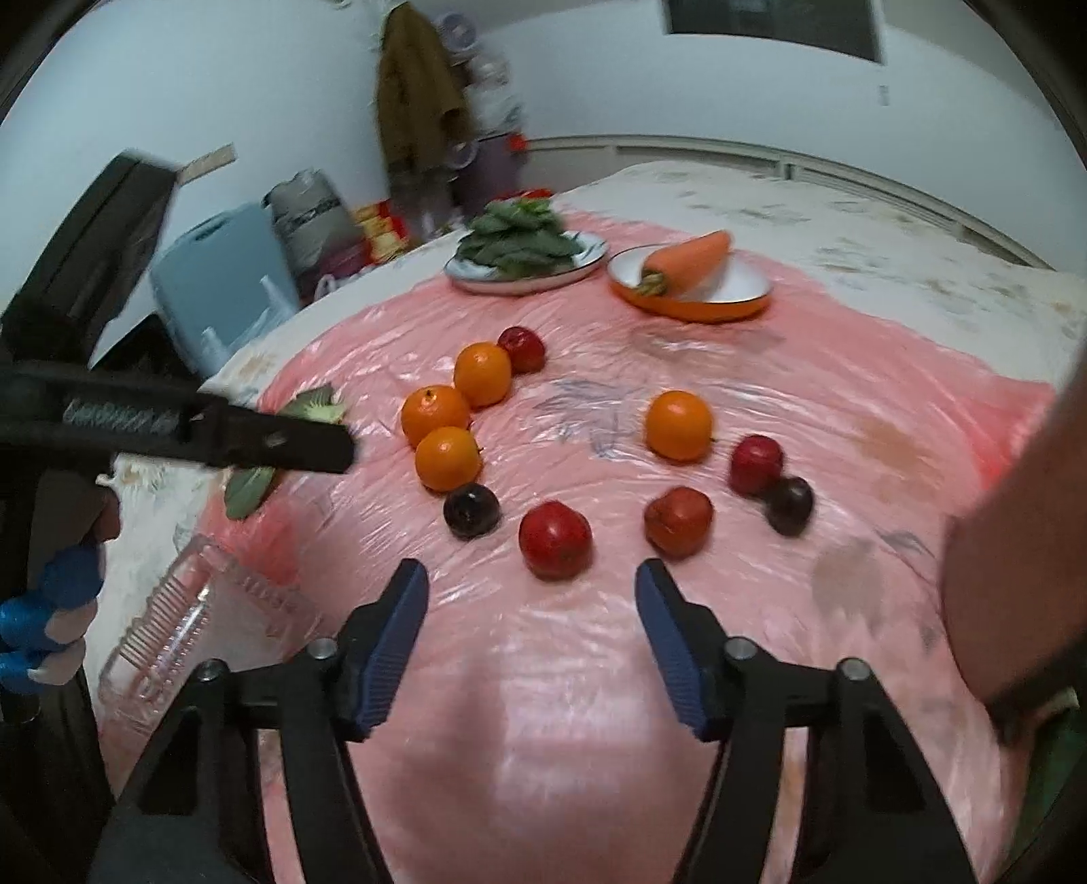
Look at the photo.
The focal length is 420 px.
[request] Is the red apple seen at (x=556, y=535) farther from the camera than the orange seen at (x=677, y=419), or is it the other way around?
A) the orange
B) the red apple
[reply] A
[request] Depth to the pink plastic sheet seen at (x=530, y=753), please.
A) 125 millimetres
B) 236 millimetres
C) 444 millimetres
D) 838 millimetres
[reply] A
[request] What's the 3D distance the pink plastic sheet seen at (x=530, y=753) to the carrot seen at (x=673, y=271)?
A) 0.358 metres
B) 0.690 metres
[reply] A
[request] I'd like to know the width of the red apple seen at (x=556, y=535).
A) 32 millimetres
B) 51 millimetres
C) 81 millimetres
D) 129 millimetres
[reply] A
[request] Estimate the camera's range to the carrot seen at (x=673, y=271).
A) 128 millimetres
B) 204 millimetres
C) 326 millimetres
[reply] C
